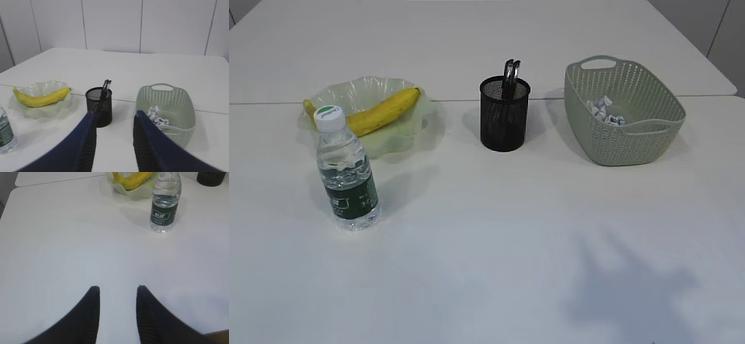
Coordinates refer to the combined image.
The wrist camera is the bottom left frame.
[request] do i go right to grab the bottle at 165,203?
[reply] yes
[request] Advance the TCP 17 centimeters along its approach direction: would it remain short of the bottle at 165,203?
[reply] yes
